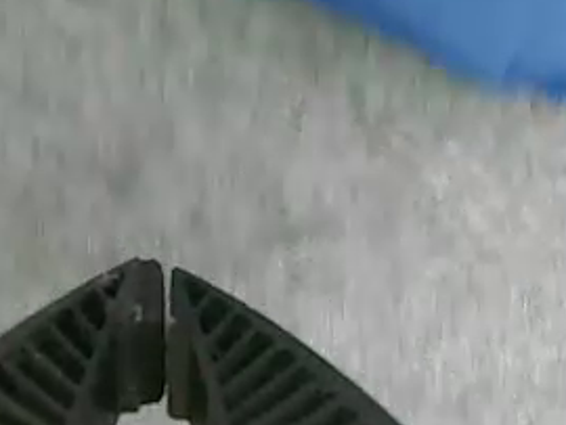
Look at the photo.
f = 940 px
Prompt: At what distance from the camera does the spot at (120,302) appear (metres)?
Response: Approx. 0.13 meters

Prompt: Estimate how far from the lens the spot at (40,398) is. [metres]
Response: Approx. 0.10 meters

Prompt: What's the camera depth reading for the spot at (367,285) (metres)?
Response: Approx. 0.27 meters

